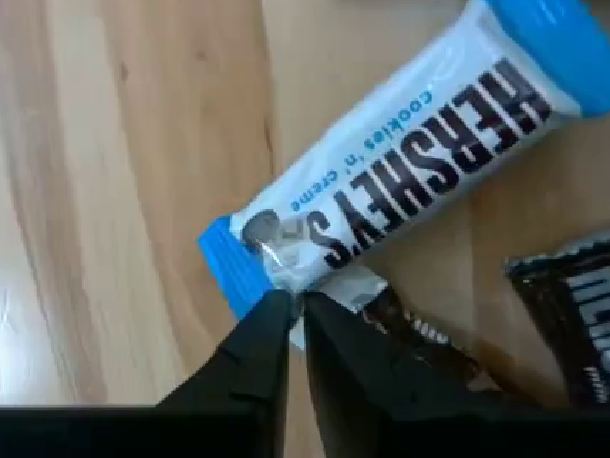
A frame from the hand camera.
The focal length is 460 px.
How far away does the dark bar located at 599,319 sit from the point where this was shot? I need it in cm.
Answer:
About 10.9 cm.
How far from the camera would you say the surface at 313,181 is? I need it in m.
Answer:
Depth: 0.101 m.
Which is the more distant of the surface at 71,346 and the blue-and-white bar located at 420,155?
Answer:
Farther: the surface at 71,346
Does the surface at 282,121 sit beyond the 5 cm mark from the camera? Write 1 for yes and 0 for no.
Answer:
1
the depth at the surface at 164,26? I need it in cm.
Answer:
Its depth is about 11.5 cm.
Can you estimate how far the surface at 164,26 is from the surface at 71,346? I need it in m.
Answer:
Roughly 0.104 m.
